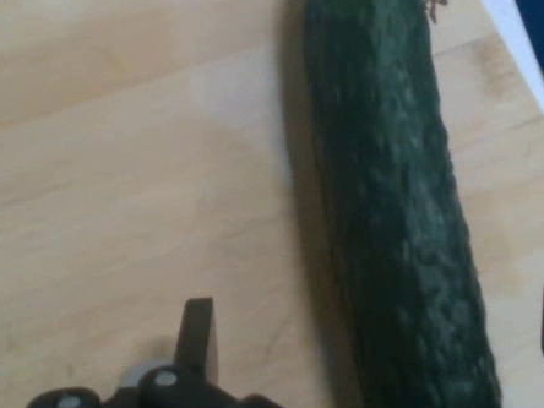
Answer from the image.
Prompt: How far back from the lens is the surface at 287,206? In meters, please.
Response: 0.23 m

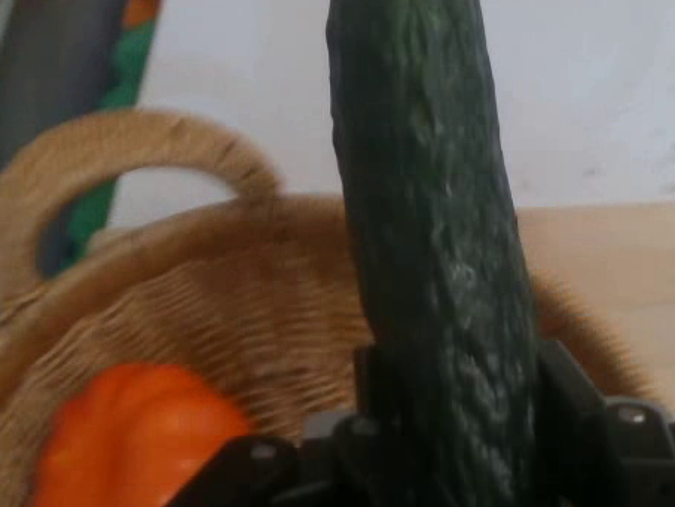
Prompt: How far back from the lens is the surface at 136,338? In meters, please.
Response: 0.32 m

